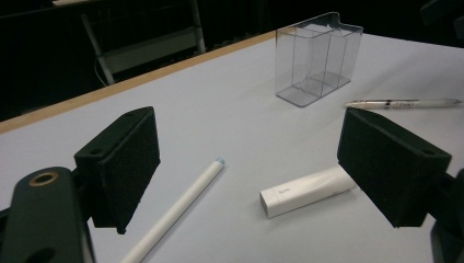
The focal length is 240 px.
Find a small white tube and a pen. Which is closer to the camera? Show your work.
Small white tube: at (324, 183), depth: about 21.8 cm
Pen: at (371, 104), depth: about 33.7 cm
Depths: 21.8 < 33.7
Answer: small white tube
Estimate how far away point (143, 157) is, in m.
0.089
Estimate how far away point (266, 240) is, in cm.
20.0
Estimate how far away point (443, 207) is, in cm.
6.6
